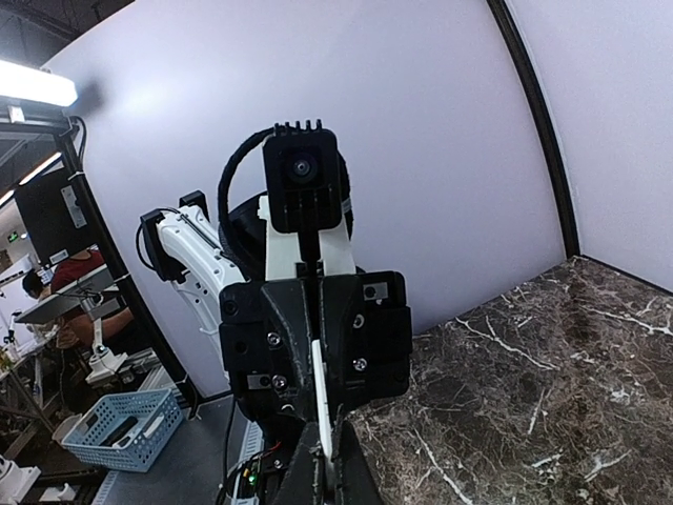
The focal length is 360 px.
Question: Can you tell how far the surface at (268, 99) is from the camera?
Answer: 0.662 m

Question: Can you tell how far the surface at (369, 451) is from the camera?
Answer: 0.485 m

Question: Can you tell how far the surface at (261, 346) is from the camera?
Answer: 0.184 m

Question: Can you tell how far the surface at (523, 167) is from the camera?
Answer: 0.736 m

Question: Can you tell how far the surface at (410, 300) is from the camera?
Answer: 0.784 m

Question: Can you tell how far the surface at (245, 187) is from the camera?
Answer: 0.691 m

